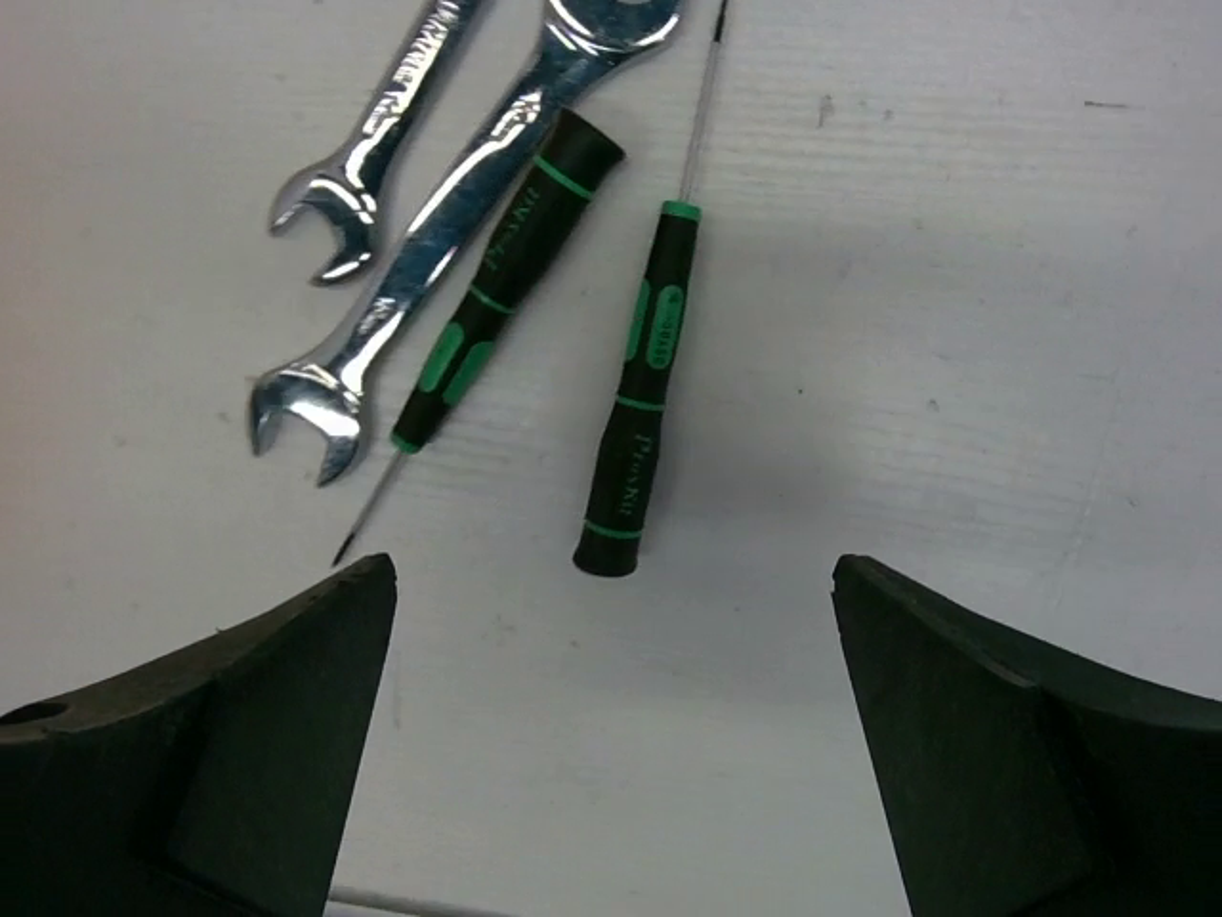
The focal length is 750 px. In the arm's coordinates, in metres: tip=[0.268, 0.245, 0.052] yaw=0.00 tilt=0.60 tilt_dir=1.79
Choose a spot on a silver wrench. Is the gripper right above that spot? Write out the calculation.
Silver wrench: at (592, 37)
Where the gripper would land: (640, 504)
Gap right in the picture ≈ -0.012 m
Gap up in the picture ≈ 0.114 m
Picture right, in the arm's axes = (cos(yaw), sin(yaw)) = (cos(0.00), sin(0.00)) = (1.000, 0.000)
Picture up, in the arm's axes = (-sin(yaw), cos(yaw)) = (0.000, 1.000)
Move = gap right × picture right + gap up × picture up = -0.012 × (1.000, 0.000) + 0.114 × (0.000, 1.000) = (-0.012, 0.114) m
Goal = tip + move = (0.268, 0.245) + (-0.012, 0.114) = (0.256, 0.359) m
Length of the move = √((-0.012)² + 0.114²) = 0.115 m
Lined up (within 0.02 m)? 0.115 ≥ 0.02, so no
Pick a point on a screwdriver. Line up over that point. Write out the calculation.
Screwdriver: at (579, 153)
Where the gripper would land: (640, 504)
Gap right in the picture ≈ -0.014 m
Gap up in the picture ≈ 0.086 m
Picture right, in the arm's axes = (cos(yaw), sin(yaw)) = (cos(0.00), sin(0.00)) = (1.000, 0.000)
Picture up, in the arm's axes = (-sin(yaw), cos(yaw)) = (0.000, 1.000)
Move = gap right × picture right + gap up × picture up = -0.014 × (1.000, 0.000) + 0.086 × (0.000, 1.000) = (-0.014, 0.086) m
Goal = tip + move = (0.268, 0.245) + (-0.014, 0.086) = (0.254, 0.331) m
Length of the move = √((-0.014)² + 0.086²) = 0.087 m
Lined up to begin with (within 0.02 m)? 0.087 ≥ 0.02, so no
